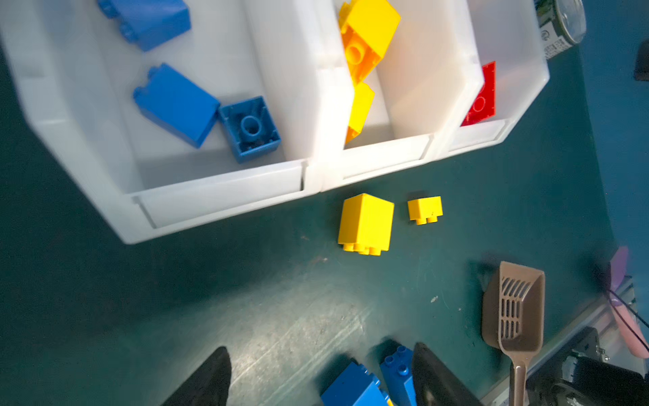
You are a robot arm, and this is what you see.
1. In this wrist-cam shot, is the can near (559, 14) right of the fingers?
yes
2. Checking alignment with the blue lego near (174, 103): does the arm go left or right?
left
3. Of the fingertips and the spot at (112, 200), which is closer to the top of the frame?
the spot at (112, 200)
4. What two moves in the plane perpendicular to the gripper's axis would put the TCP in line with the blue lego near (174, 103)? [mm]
90mm to the left, 83mm up
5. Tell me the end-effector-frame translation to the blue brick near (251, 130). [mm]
49mm to the left, 66mm up, 113mm forward
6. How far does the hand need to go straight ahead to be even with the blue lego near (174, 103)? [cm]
9.8cm
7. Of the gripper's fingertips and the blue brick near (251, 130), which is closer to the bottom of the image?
the gripper's fingertips
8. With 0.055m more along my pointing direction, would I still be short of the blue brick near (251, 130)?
yes
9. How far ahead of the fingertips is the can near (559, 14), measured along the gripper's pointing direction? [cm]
28.2cm
